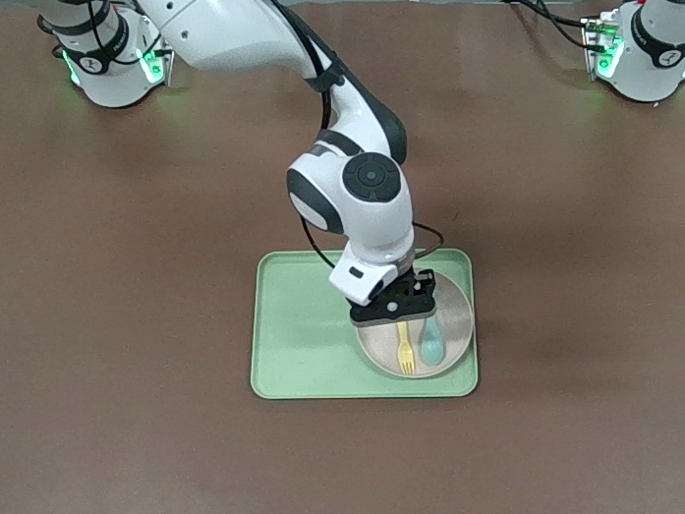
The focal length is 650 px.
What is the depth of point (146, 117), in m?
1.289
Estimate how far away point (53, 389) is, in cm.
110.3
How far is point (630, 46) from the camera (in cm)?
120.8
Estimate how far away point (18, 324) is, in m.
1.146
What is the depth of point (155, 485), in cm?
104.4
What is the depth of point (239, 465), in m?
1.051
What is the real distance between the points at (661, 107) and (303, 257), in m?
0.769
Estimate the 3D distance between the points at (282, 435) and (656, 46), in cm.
95.3
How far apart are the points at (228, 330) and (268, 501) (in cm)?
30.0
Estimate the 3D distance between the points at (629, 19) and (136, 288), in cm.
104.0
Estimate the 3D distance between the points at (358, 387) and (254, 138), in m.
0.545
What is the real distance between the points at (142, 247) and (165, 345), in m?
0.201
